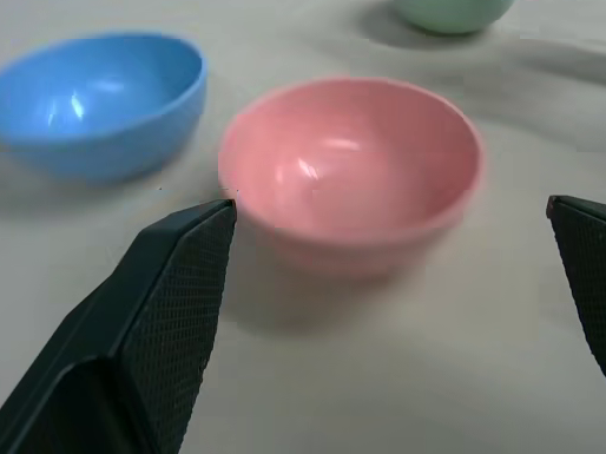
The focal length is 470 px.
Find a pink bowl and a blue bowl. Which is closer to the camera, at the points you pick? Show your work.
Pink bowl: pixel (351, 164), depth ≈ 28.6 cm
Blue bowl: pixel (92, 100), depth ≈ 33.0 cm
Comparison: 28.6 < 33.0
Closer to the camera: pink bowl
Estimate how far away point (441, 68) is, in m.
0.393
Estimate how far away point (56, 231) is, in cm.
25.8
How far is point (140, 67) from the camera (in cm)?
34.6
